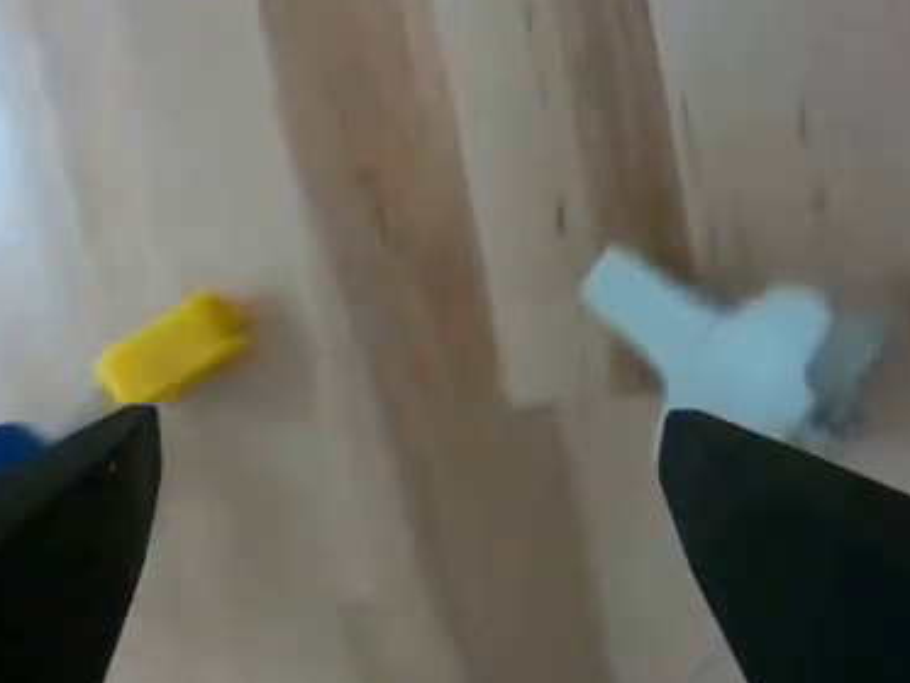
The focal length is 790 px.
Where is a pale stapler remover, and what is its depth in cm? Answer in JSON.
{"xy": [723, 337], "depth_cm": 13.0}
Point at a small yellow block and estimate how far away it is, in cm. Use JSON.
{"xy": [169, 347], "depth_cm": 20.0}
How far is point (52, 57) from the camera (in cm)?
22.5
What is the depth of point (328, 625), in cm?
21.6
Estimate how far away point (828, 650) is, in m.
0.075
